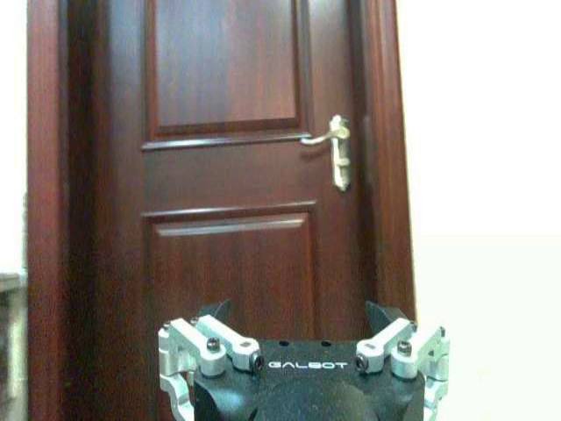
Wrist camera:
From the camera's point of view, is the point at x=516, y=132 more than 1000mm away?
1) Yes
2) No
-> 2) No
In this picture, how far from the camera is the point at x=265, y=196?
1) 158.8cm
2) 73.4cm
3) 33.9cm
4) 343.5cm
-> 2) 73.4cm
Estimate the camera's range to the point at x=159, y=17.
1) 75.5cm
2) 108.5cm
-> 1) 75.5cm
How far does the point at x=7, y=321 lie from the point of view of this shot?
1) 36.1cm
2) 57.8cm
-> 2) 57.8cm
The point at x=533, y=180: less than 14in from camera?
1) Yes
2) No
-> 2) No
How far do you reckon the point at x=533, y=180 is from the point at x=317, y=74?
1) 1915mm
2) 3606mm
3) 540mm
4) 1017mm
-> 3) 540mm
